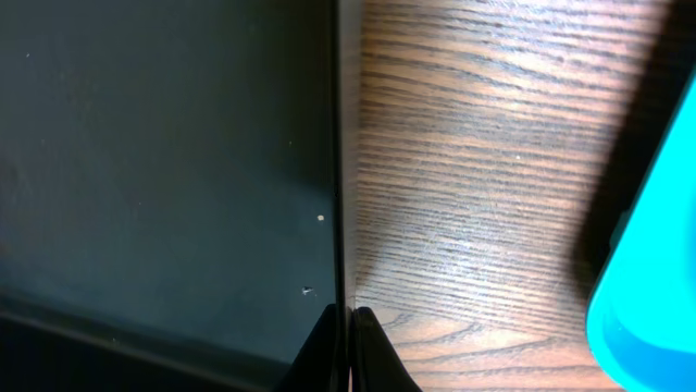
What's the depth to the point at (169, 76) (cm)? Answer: 12.5
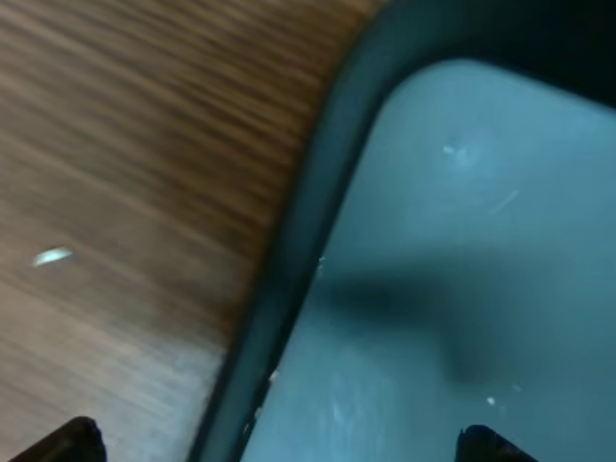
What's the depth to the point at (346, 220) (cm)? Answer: 10.7
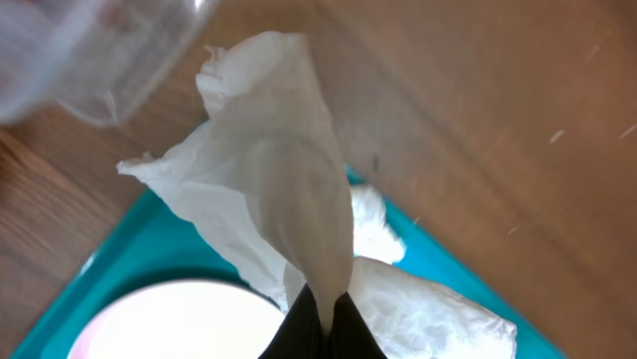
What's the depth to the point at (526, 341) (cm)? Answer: 31.8
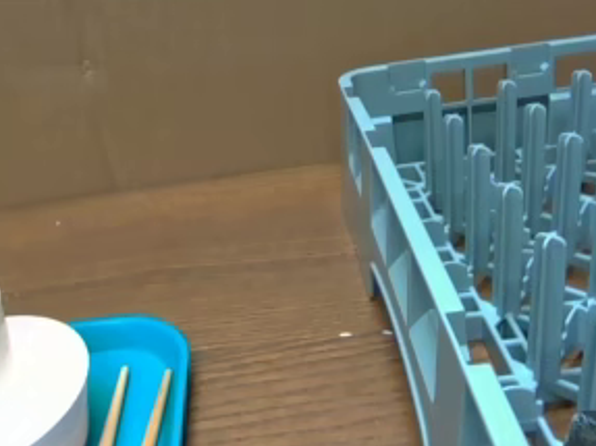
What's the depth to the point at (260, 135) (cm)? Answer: 61.7
